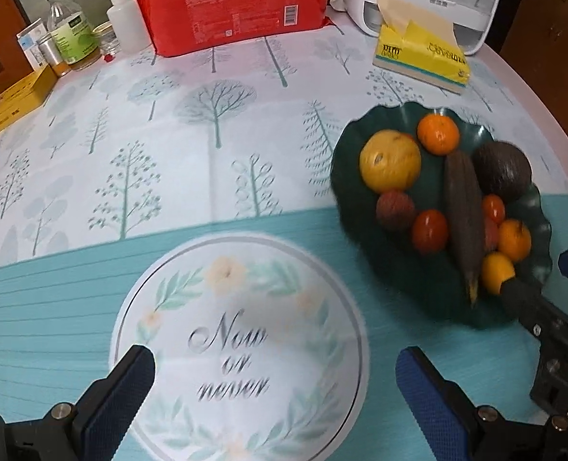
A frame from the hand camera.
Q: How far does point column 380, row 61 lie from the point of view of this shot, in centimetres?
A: ~34.9 cm
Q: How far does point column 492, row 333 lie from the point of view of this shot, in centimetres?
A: ~19.7 cm
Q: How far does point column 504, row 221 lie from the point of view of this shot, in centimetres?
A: ~21.6 cm
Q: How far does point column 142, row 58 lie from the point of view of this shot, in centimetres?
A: ~40.1 cm
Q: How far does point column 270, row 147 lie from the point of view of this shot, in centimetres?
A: ~28.5 cm
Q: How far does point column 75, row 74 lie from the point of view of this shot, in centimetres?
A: ~41.5 cm
